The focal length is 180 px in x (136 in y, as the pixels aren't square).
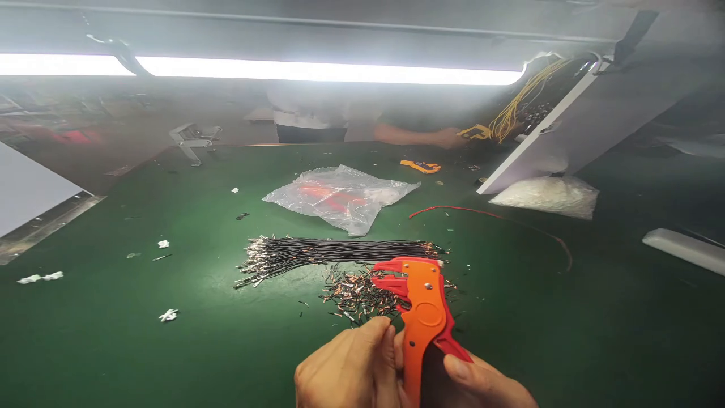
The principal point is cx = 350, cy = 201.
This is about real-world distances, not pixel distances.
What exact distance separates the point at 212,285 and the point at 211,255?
71mm

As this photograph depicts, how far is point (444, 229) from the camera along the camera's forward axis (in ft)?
1.25

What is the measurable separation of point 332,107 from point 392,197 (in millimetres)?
687

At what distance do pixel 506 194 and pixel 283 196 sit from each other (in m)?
0.54

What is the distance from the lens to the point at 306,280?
28.2 cm

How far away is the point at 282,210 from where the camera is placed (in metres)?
0.42

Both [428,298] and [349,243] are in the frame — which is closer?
[428,298]

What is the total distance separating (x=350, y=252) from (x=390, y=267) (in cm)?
13.8

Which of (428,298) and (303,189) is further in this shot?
(303,189)

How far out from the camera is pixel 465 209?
0.43 m

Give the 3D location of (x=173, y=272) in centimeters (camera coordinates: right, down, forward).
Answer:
(-28.7, 15.2, 29.0)

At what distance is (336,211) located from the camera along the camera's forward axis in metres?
0.37

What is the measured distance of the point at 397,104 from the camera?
72.3cm

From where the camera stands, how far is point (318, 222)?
1.281 ft

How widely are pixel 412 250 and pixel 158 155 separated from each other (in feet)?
3.11

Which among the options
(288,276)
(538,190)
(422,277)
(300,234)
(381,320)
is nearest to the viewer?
(381,320)

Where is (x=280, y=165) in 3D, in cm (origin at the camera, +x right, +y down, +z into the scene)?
(-23.4, -16.5, 59.9)

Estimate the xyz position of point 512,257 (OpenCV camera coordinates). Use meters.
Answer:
(0.296, 0.134, 0.325)

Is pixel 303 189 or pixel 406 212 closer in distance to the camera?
pixel 303 189

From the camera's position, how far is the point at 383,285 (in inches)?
7.31

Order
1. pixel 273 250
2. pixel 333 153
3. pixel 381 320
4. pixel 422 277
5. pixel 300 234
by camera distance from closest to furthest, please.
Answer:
pixel 381 320, pixel 422 277, pixel 273 250, pixel 300 234, pixel 333 153

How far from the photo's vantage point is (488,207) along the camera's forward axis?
44.3cm

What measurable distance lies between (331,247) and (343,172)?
31.4 centimetres
